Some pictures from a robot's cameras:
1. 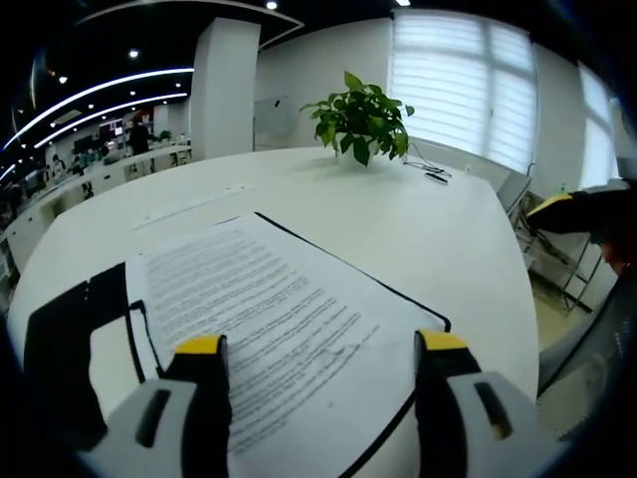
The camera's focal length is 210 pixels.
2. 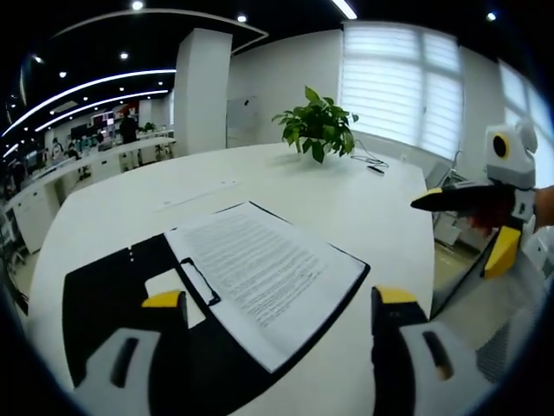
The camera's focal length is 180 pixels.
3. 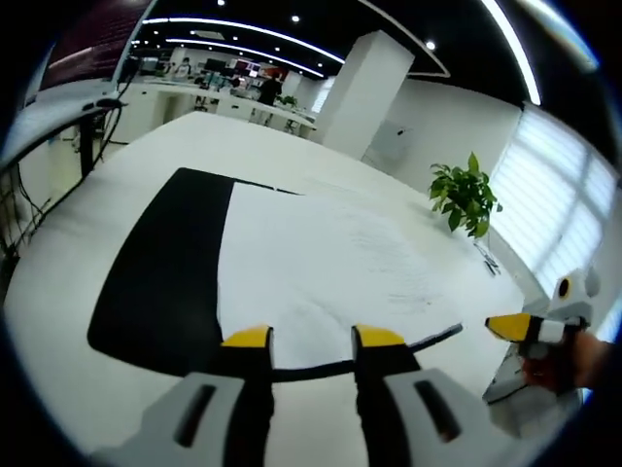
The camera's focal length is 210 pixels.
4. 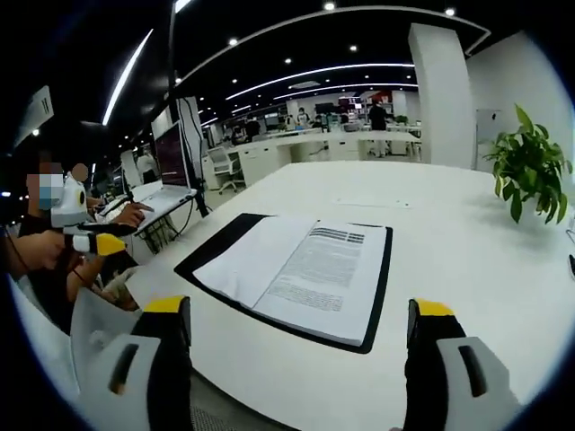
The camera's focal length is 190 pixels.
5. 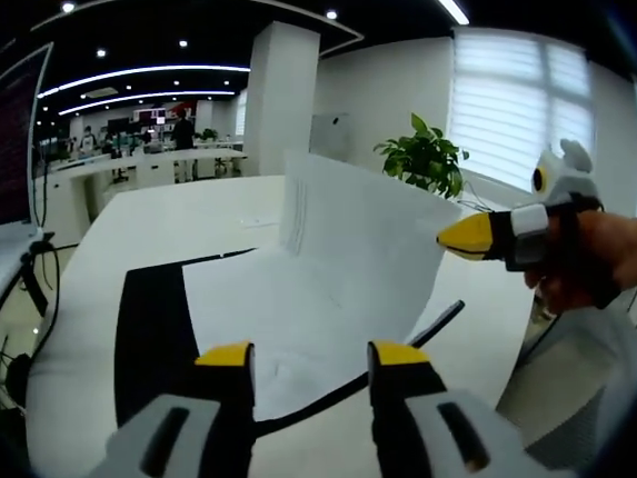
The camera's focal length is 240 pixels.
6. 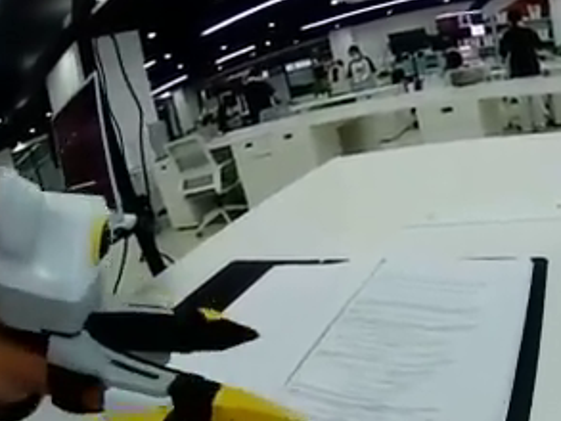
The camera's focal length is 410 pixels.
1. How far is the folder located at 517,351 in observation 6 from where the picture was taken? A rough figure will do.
26 cm.
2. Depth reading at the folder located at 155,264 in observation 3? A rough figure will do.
15 cm.
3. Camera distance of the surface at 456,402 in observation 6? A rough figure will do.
24 cm.
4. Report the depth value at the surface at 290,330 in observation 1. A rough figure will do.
14 cm.
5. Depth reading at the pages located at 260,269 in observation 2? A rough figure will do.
24 cm.
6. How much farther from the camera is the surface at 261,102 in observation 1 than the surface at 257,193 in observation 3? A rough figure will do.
249 cm.
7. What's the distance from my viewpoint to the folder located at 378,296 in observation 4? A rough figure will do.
27 cm.
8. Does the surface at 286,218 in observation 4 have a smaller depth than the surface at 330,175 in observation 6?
Yes.
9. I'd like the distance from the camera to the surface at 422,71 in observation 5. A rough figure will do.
208 cm.
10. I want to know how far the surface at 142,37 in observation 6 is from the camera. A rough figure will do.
513 cm.
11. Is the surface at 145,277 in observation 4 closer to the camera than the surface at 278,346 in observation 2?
No.
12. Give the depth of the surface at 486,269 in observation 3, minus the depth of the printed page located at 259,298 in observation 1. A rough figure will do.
53 cm.
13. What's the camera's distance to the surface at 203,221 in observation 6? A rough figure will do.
365 cm.
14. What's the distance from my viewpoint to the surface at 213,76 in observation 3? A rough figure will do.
354 cm.
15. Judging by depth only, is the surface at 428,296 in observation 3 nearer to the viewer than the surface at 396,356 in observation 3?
No.
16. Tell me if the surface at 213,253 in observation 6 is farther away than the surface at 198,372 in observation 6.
Yes.
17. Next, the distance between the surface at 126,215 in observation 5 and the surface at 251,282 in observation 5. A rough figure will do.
53 cm.
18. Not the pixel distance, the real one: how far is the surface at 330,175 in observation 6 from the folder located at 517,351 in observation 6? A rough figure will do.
84 cm.
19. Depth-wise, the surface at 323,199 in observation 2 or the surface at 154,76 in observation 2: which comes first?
The surface at 323,199 in observation 2.
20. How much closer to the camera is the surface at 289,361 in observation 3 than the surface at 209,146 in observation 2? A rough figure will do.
251 cm.
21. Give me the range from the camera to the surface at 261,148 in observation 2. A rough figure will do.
117 cm.
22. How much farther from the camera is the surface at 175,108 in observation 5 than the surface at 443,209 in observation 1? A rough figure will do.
457 cm.
